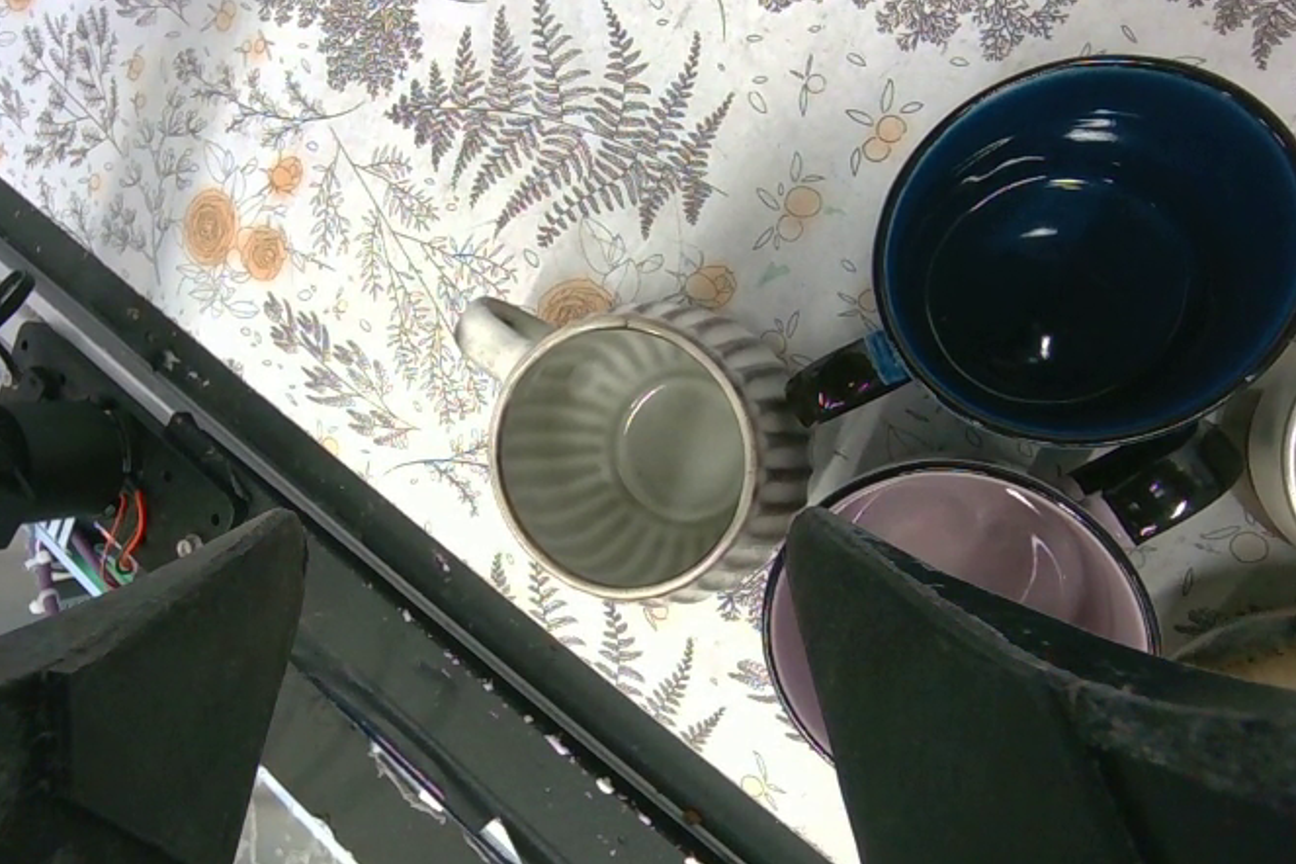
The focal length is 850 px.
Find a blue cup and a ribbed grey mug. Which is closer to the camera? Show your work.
Blue cup: at (1103, 227), depth ~ 25.5 cm
Ribbed grey mug: at (648, 434), depth ~ 32.7 cm
Comparison: 25.5 < 32.7
Answer: blue cup
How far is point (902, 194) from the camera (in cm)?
21.0
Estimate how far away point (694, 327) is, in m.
0.26
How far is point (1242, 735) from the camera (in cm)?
5.1
